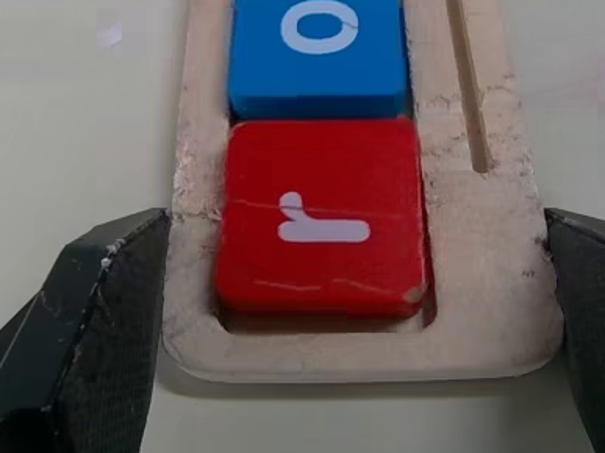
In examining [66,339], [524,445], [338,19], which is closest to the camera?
[66,339]

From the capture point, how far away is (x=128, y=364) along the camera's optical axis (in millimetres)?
80

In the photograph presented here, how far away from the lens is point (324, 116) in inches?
4.19

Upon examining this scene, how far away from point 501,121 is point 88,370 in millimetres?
77

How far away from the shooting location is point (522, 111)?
11.3cm

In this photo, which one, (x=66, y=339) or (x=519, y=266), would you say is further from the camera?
(x=519, y=266)

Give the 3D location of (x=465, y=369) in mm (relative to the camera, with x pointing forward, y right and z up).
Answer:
(89, 23, -20)

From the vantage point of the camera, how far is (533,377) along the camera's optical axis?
0.092m

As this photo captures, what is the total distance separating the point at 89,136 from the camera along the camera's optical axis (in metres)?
0.115

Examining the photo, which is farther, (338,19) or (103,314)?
(338,19)

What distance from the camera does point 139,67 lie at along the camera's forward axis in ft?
0.400

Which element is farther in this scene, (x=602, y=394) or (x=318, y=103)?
(x=318, y=103)

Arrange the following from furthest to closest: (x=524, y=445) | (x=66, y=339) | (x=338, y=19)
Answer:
(x=338, y=19) → (x=524, y=445) → (x=66, y=339)

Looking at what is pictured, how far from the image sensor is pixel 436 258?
96 millimetres

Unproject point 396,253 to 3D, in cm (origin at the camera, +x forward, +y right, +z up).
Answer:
(9.1, 1.4, -0.4)

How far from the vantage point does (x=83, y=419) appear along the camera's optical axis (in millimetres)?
66

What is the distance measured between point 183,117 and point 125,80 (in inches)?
0.76

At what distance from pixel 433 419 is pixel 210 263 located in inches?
1.59

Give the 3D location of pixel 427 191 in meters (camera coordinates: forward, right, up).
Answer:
(0.101, 0.021, 0.006)

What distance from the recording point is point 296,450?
0.295 feet

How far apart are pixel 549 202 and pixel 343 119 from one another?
0.124 feet

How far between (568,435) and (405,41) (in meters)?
0.071

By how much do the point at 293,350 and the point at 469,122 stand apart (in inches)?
1.95
